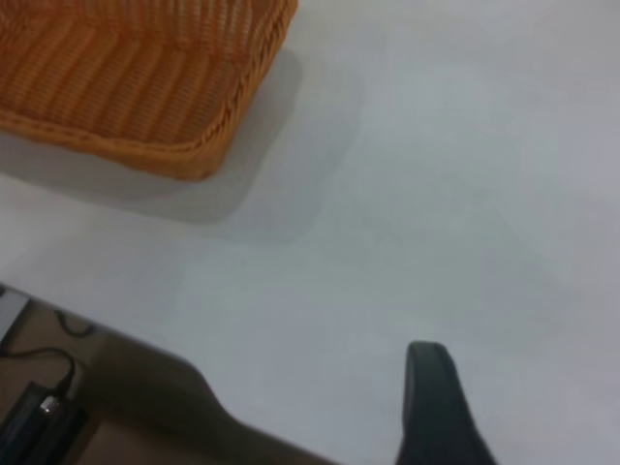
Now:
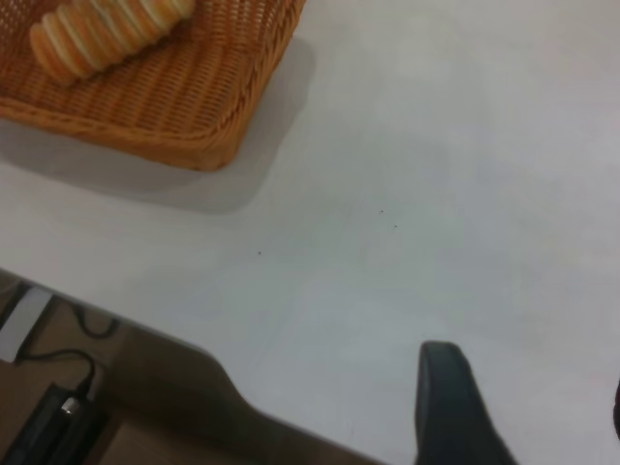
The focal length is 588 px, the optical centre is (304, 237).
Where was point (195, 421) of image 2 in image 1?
[175, 422]
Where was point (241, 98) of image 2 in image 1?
[227, 110]
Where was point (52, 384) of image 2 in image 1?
[31, 382]
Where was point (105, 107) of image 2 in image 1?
[89, 113]
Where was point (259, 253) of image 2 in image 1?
[242, 264]
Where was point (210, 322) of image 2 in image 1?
[192, 332]
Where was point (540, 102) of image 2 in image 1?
[520, 118]
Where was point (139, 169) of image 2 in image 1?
[124, 176]
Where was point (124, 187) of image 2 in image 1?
[108, 195]
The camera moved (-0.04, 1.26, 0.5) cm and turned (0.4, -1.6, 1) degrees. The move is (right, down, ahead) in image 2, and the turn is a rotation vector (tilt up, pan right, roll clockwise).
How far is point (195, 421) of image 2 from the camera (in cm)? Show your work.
Match in image 1: (175, 422)
Lens distortion: small
Without the rotation = (175, 422) rotated by (-0.4, 1.6, -1) degrees = (195, 428)
Disparity in y = 428 - 421 = 7 px, too small to triangulate
Estimated depth ≈ 108.5 cm
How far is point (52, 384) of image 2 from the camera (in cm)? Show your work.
Match in image 1: (31, 382)
Lens distortion: small
Without the rotation = (31, 382) rotated by (-0.4, 1.6, -1) degrees = (53, 389)
Disparity in y = 389 - 384 = 5 px, too small to triangulate
Estimated depth ≈ 108.6 cm
